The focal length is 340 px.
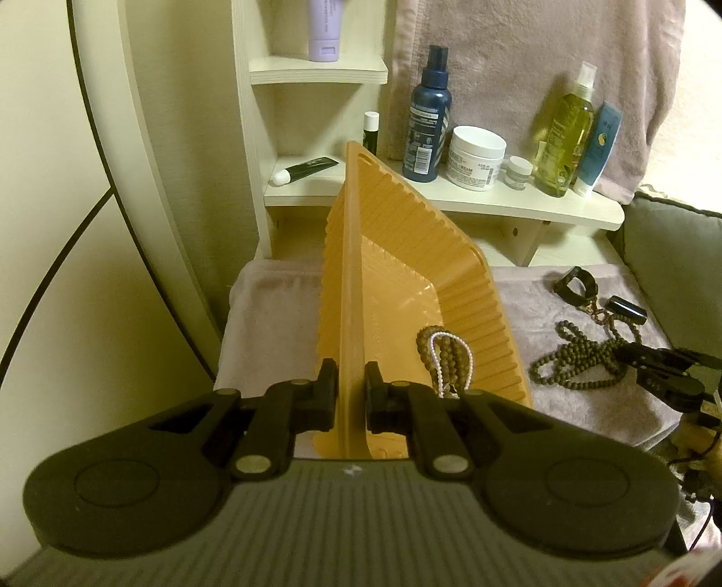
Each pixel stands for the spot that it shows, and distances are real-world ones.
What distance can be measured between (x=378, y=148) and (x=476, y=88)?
14.0cm

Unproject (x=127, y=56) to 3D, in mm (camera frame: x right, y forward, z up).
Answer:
(-246, 237, 251)

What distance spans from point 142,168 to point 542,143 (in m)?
0.506

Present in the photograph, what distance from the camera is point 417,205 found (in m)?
0.309

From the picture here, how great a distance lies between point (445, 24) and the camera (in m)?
0.263

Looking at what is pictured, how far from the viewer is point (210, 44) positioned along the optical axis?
28.2 centimetres

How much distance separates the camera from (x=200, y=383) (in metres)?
0.646

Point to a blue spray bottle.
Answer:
(427,117)

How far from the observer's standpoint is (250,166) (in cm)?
30.5

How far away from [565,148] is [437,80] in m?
0.183

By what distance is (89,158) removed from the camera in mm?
276

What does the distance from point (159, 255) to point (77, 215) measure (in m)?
0.171

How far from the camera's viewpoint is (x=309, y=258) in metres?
0.405

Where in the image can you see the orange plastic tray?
[405, 280]

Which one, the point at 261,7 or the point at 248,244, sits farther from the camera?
the point at 248,244

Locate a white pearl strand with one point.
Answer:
(471, 357)

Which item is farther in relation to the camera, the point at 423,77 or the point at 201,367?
the point at 201,367

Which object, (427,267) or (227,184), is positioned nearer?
(427,267)

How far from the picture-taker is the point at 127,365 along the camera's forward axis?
0.391 m

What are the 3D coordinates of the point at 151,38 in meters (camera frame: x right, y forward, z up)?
(-0.237, 0.257, 0.290)
